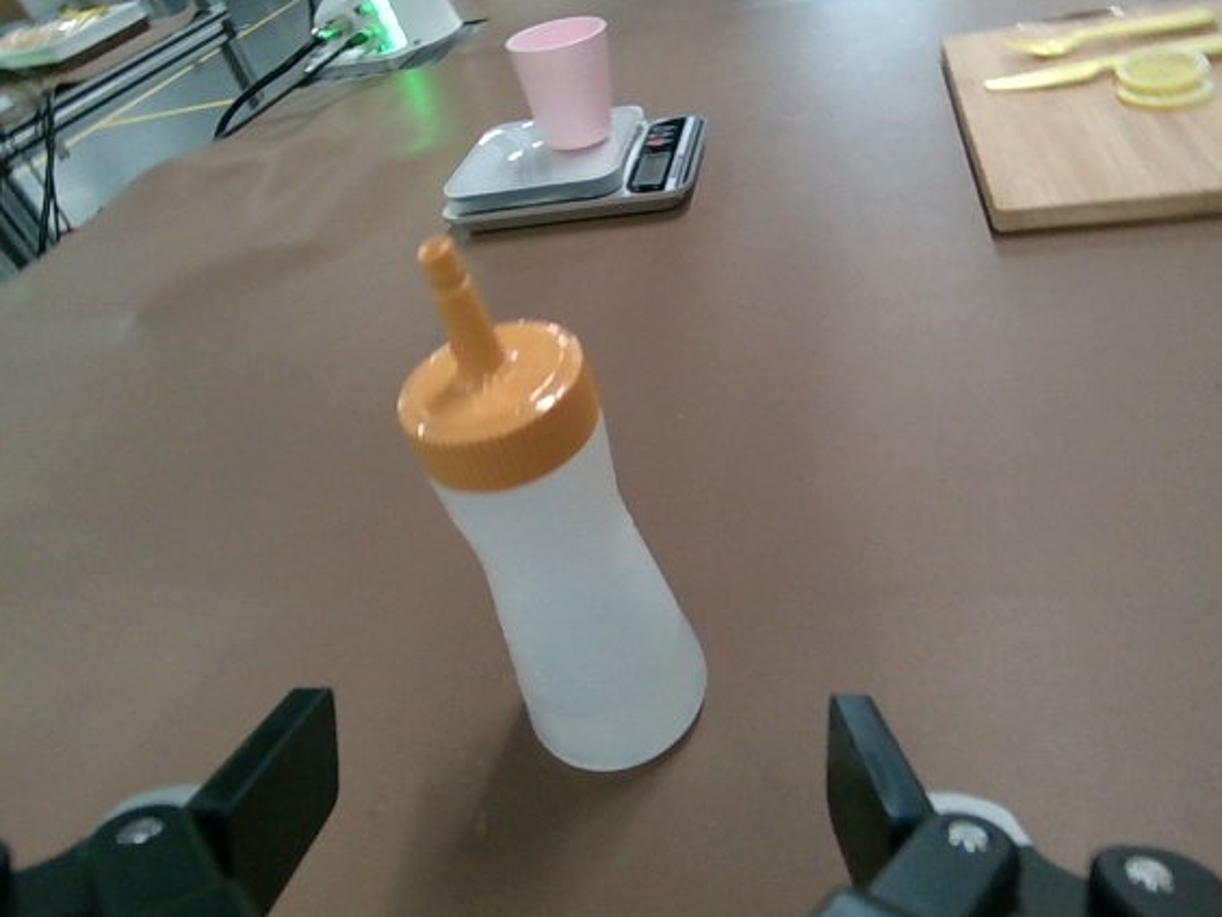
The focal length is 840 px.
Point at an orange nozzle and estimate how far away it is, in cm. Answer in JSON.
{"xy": [456, 306], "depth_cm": 21.2}
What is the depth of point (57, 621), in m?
0.426
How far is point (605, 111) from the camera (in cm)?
65.9
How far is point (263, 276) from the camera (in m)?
0.697
